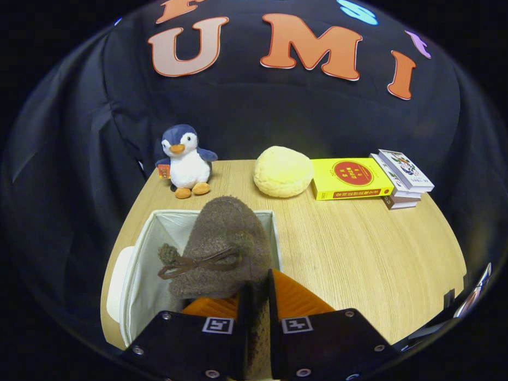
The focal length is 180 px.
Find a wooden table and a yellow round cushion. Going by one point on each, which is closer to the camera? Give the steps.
Wooden table: pixel (368, 257), depth ~ 34.7 cm
Yellow round cushion: pixel (282, 171), depth ~ 42.6 cm
Comparison: 34.7 < 42.6
Closer to the camera: wooden table
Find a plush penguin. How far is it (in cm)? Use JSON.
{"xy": [184, 161], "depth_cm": 44.0}
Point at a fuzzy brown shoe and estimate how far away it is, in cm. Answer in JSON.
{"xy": [226, 243], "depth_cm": 12.9}
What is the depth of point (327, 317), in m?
0.06
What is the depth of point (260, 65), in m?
0.43
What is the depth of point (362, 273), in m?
0.32
